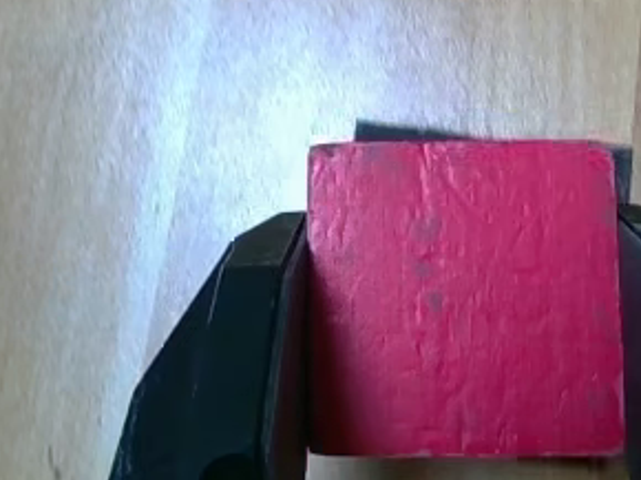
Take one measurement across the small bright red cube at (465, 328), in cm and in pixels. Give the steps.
Actual size ≈ 4.1 cm
Edges: (464, 141), (467, 453)
Apparent size = √((467 - 464)² + (453 - 141)²) = 312 px
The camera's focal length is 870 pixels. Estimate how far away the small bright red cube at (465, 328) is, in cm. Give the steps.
Distance = focal length × actual size / apparent size = 870 × 4.1 / 312 = 11.4 cm
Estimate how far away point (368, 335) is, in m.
0.114
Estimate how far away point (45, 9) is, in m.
0.167
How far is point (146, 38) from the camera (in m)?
0.164
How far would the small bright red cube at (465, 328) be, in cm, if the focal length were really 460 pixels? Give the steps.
Distance = focal length × actual size / apparent size = 460 × 4.1 / 312 = 6.0 cm
